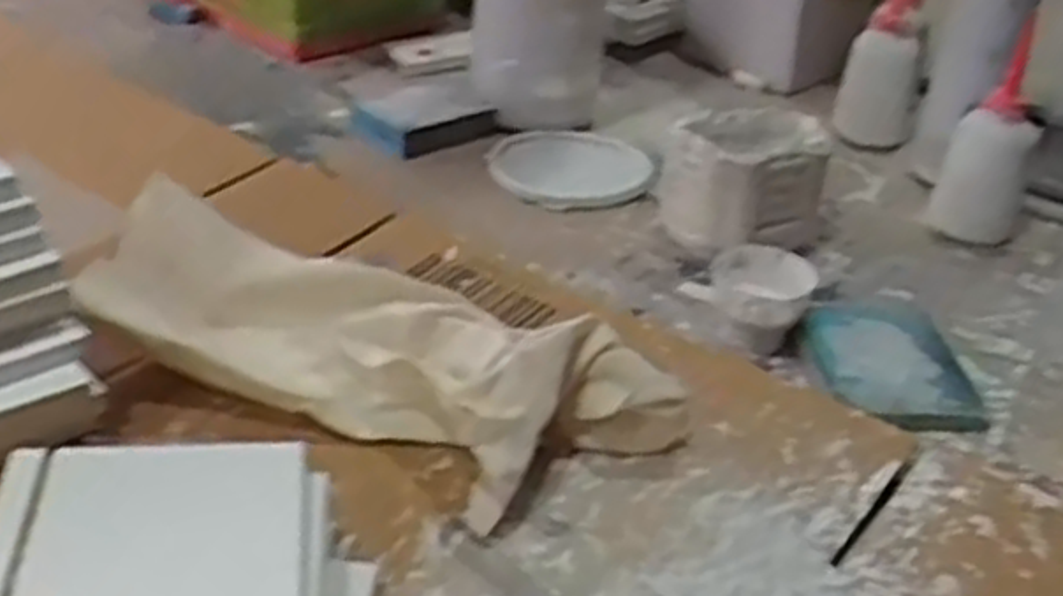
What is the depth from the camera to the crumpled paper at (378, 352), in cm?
63.9
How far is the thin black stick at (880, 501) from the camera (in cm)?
63.6
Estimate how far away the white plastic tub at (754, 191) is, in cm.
85.7
